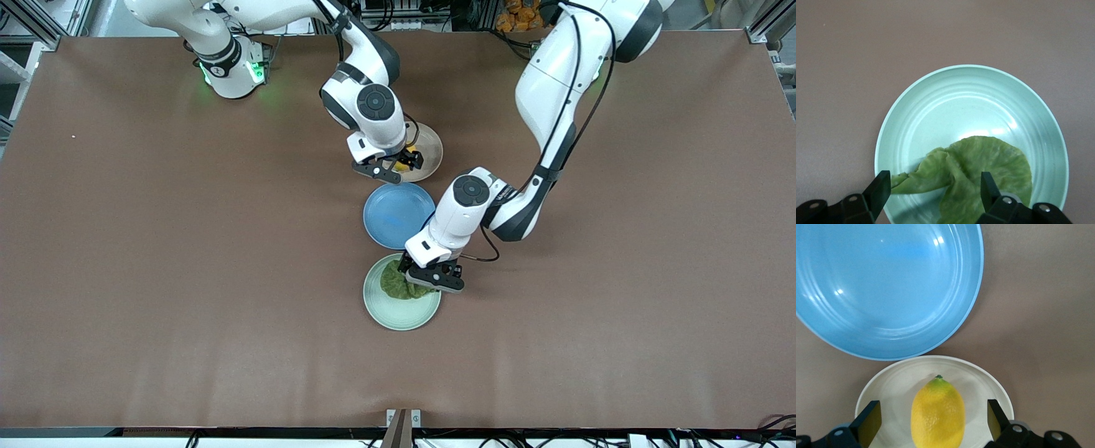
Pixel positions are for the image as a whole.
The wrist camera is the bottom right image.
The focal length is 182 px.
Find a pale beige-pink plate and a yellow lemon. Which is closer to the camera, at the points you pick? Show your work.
Pale beige-pink plate: pixel (889, 382), depth ≈ 21.7 cm
Yellow lemon: pixel (938, 415), depth ≈ 17.3 cm
Comparison: 17.3 < 21.7
Closer to the camera: yellow lemon
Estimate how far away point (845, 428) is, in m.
0.11
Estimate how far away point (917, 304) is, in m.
0.19
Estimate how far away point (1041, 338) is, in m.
0.21
